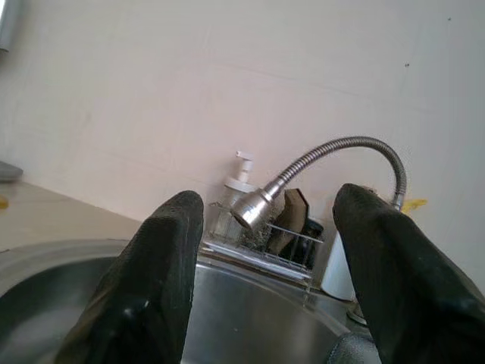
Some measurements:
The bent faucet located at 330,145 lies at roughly 15.4 inches from the camera.
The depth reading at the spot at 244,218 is 13.1 inches.
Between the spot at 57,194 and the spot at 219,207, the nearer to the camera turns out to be the spot at 219,207.
